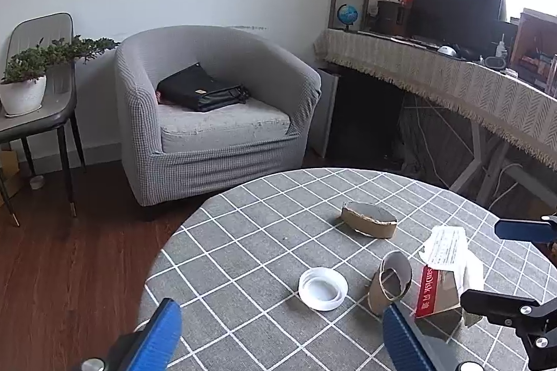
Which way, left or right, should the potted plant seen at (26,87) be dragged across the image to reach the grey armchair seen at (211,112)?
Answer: right
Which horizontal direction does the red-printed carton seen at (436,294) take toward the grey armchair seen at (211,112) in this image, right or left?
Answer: left
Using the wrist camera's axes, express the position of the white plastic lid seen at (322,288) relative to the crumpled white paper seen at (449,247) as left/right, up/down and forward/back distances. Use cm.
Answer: 10.7 centimeters left, 3.4 centimeters down and 2.2 centimeters forward
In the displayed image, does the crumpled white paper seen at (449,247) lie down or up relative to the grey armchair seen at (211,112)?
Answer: down
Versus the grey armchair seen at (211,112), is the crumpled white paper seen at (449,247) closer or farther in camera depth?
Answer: closer
